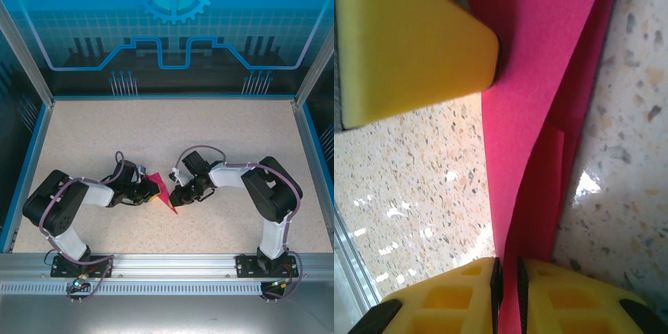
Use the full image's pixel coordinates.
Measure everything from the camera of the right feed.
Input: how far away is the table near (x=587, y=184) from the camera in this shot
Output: 74 mm
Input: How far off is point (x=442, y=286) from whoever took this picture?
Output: 71 mm
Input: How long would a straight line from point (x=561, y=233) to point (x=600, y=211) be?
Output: 16 mm
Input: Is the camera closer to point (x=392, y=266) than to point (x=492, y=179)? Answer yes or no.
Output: No
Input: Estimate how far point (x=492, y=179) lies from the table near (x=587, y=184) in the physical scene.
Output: 32 mm
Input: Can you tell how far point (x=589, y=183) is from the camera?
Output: 73 mm
